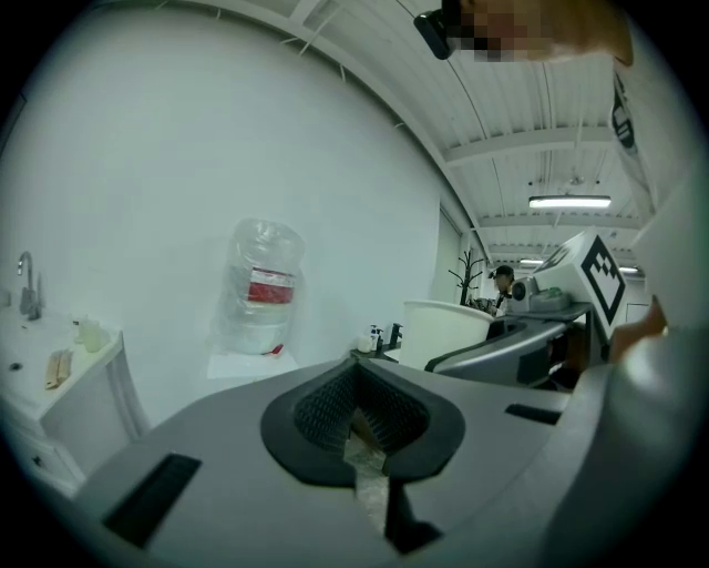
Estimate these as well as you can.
Q1. Is the spot at (280, 255) at less than 80 centimetres from the camera?
A1. yes

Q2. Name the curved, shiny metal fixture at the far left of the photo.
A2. A faucet

Q3. Which is nearer in depth, the spot at (476, 235) or the spot at (283, 141)?
A3. That would be the spot at (283, 141).

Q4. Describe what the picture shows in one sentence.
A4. A fisheye view over a grey and black gripper shows a white room with a sink counter on the left, a plastic-wrapped object against the wall, a large white container, and people on the right.

Q5. I need to know which is nearer the camera, the spot at (370, 337) or the spot at (276, 293).
A5. The spot at (276, 293).

Q6. Could you estimate how far the dispenser near (260, 294) is from the camera?
A6. 45.6 centimetres from the camera.

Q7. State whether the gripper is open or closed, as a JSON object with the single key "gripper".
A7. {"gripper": "closed"}

